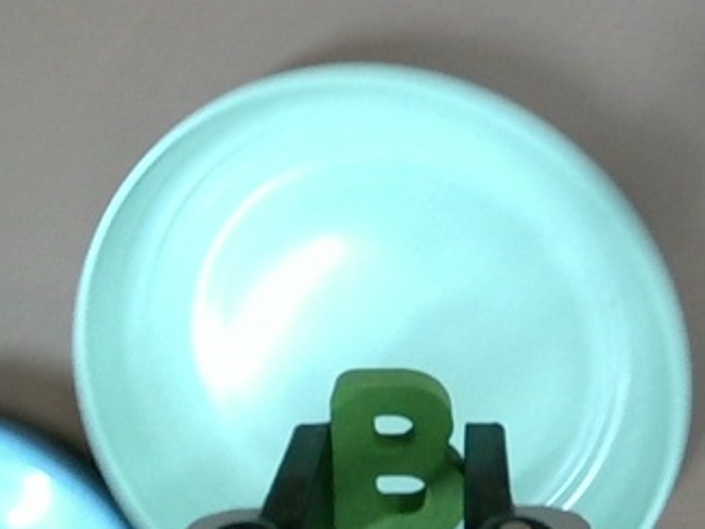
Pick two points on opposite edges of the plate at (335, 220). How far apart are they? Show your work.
Actual size ≈ 19.4 cm
Edges: (77, 309), (680, 312)
Apparent size = √((680 − 77)² + (312 − 309)²) = 603 px
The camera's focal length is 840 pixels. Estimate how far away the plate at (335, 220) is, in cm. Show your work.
Depth = focal length × actual size ÷ apparent size = 840 × 19.4 ÷ 603 = 27.0 cm
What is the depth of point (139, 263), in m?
0.284
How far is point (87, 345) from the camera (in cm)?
28.1
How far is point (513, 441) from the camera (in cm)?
28.2
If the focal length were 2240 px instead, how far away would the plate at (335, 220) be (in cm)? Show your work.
Depth = focal length × actual size ÷ apparent size = 2240 × 19.4 ÷ 603 = 72.1 cm
